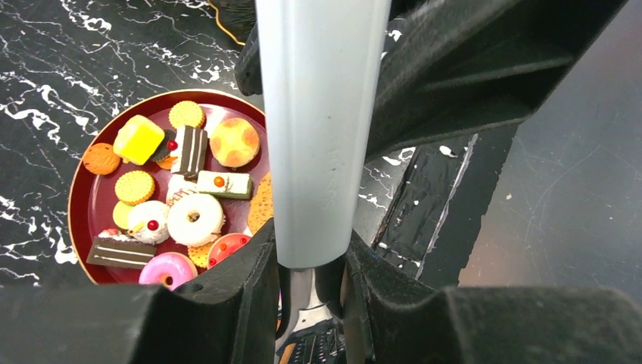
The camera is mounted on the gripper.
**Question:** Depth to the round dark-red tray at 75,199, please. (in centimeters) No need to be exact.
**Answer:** 42 cm.

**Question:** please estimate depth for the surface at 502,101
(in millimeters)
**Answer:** 110 mm.

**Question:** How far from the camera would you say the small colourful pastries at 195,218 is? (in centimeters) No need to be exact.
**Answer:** 42 cm.

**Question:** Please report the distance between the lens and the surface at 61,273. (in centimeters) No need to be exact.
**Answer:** 42 cm.

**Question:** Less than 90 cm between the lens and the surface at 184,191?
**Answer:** Yes.

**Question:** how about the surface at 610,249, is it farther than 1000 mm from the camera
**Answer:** No.

